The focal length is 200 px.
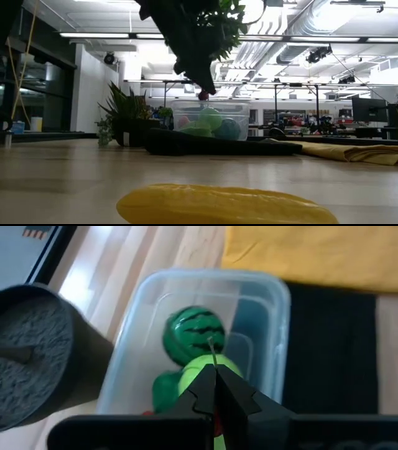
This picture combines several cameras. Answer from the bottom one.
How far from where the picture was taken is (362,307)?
0.662 feet

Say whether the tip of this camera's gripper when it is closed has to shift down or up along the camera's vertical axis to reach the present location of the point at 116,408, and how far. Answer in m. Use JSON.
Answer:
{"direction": "down", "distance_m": 0.035}

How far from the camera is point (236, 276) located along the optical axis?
0.511ft

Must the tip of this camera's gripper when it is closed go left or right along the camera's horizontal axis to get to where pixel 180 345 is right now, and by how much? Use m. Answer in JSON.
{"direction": "left", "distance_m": 0.027}

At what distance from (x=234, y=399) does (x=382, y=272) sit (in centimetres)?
24.7

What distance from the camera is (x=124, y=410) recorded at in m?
0.165

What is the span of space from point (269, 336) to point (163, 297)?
102 mm

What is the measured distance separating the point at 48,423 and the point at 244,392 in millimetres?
271

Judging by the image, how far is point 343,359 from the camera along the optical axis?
193mm

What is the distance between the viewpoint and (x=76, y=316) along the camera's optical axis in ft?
0.541

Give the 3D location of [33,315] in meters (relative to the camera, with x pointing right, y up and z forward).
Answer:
(-0.153, 0.022, 0.182)

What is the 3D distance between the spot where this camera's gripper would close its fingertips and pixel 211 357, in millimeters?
50

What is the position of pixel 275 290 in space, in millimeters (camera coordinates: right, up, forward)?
(53, 34, 141)

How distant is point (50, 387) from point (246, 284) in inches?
6.88

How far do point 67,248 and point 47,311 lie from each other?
195 mm

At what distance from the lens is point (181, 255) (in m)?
0.274

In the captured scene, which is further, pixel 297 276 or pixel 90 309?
pixel 90 309

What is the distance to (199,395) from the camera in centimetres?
7.0

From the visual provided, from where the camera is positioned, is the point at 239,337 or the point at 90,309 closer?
the point at 239,337

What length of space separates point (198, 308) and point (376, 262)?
0.663 ft

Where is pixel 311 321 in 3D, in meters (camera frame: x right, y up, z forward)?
(0.117, 0.020, 0.210)

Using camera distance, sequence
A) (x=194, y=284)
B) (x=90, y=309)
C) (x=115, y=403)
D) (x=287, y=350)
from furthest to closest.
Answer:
(x=90, y=309), (x=287, y=350), (x=194, y=284), (x=115, y=403)

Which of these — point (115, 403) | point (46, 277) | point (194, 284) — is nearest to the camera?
point (115, 403)

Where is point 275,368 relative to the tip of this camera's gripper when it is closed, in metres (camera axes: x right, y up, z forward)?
(0.038, 0.000, 0.019)

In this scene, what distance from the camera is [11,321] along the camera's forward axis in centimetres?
18.4

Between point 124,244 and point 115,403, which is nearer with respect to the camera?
point 115,403

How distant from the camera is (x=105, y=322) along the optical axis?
26.5cm
